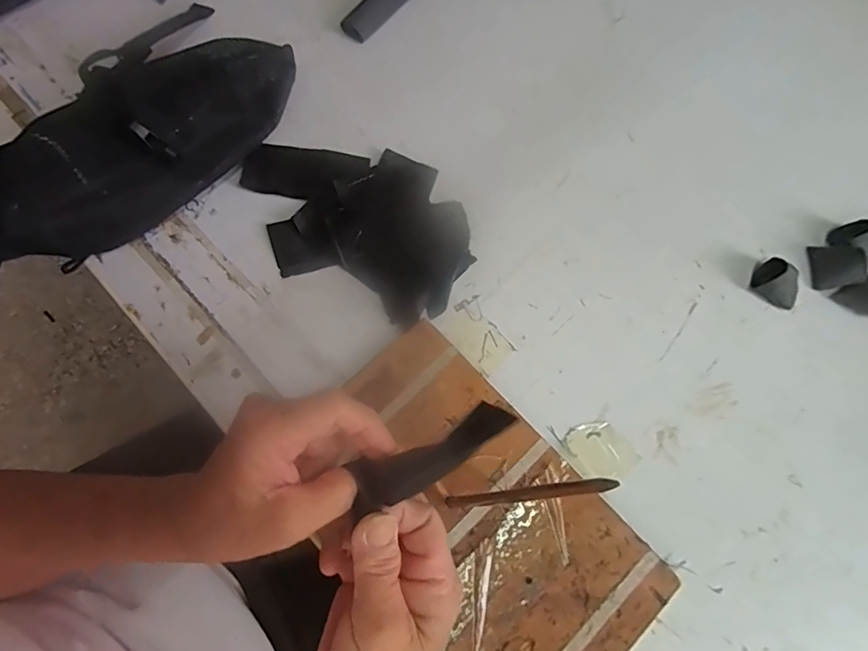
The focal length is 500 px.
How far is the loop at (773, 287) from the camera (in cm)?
44.2
